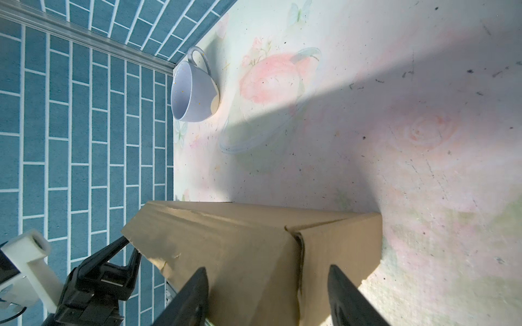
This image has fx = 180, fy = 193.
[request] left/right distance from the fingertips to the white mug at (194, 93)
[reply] 14.5 centimetres left
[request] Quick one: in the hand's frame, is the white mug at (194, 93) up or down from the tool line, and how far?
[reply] 4.9 centimetres up
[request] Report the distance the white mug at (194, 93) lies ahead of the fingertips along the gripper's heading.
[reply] 33.7 centimetres
